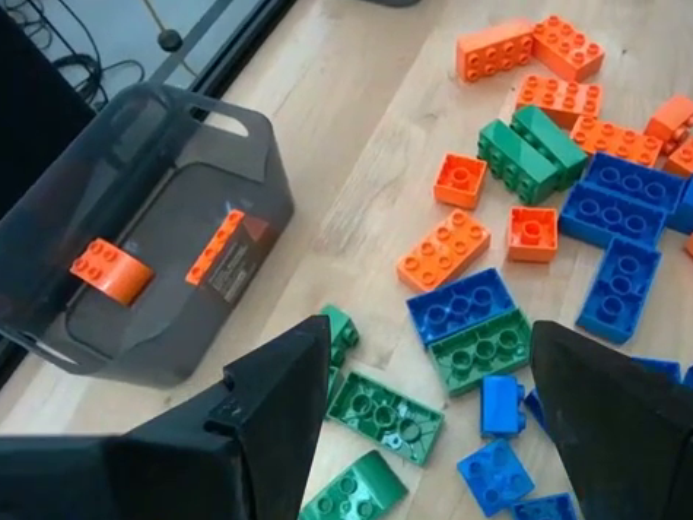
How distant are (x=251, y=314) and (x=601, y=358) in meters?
0.302

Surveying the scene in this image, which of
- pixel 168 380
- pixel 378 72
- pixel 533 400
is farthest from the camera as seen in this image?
pixel 378 72

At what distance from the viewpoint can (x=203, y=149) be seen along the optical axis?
416 millimetres

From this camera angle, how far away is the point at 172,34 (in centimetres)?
137.4

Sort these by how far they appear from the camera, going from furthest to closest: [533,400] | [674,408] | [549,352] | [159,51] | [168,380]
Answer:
1. [159,51]
2. [168,380]
3. [533,400]
4. [549,352]
5. [674,408]

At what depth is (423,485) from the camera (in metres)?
0.281

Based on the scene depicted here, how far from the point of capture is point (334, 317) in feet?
1.014

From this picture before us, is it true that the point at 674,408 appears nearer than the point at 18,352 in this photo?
Yes

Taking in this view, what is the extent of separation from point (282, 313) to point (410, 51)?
0.933 ft

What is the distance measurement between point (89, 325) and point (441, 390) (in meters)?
0.270

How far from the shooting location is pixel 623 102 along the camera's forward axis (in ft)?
1.247

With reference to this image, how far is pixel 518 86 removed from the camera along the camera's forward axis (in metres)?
0.410

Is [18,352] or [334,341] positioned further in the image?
[18,352]

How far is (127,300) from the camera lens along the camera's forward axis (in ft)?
1.219

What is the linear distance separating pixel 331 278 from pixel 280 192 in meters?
0.075

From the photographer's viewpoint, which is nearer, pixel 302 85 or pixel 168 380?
pixel 168 380

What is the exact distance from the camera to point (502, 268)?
333 mm

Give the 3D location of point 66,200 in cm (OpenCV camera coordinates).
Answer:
(-19.8, -4.2, 35.5)

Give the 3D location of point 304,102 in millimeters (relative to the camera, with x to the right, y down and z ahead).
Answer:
(-39, -147, 450)

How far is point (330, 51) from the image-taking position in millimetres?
478

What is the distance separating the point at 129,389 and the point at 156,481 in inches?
13.45

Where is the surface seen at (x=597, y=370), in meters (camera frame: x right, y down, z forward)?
(0.042, 0.018, 0.075)

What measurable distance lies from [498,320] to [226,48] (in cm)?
37.0
